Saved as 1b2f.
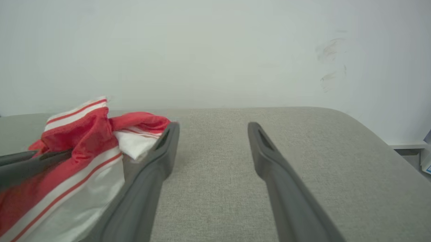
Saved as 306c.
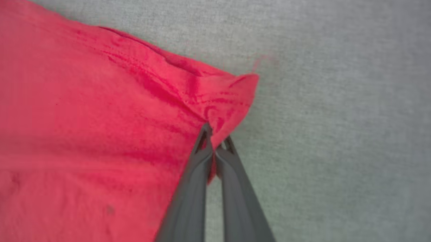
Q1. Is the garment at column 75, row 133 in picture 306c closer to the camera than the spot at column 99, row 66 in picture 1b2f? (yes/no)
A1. yes

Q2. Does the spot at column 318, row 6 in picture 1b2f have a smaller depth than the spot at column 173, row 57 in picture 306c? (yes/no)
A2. no

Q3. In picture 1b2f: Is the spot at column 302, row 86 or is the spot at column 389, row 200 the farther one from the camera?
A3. the spot at column 302, row 86

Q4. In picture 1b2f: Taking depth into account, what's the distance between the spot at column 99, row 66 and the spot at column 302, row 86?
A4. 71 cm

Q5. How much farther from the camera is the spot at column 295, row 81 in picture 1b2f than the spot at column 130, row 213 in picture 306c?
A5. 46 cm

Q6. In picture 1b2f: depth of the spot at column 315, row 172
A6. 26 cm

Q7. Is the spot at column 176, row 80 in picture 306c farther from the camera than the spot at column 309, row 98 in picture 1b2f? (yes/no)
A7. no

